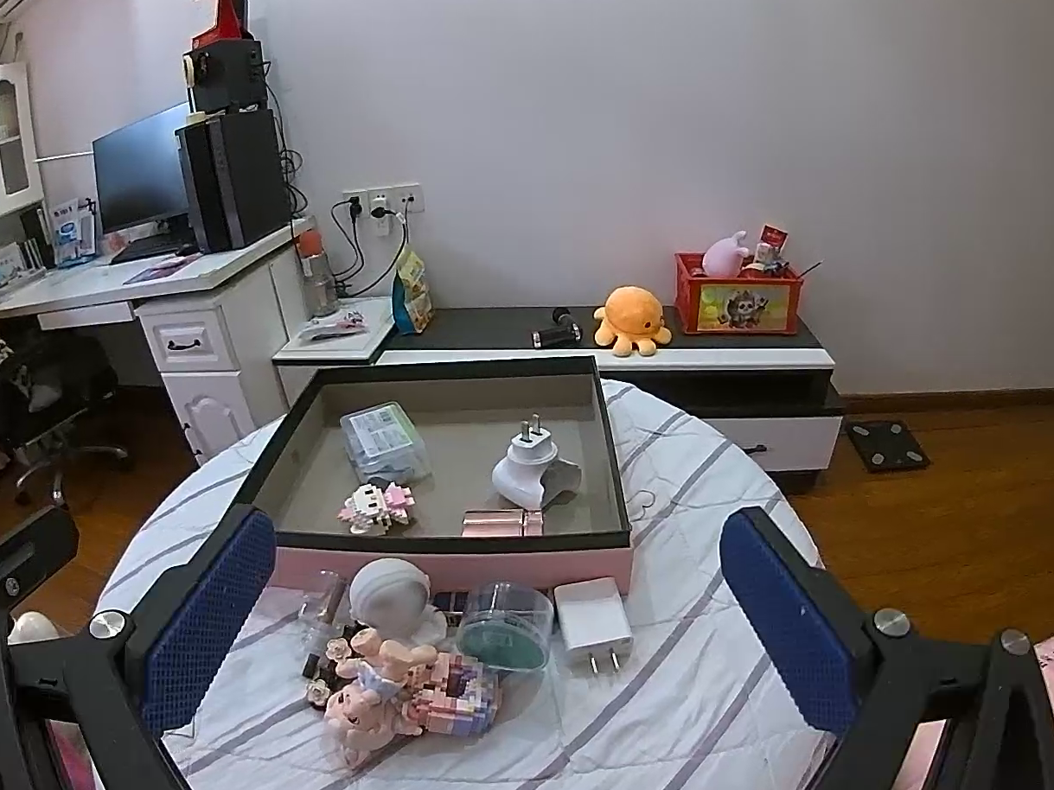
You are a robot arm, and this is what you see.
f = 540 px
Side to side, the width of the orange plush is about 156 mm.
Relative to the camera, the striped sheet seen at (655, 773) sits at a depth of 203 mm.
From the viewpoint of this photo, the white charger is 288 mm away.
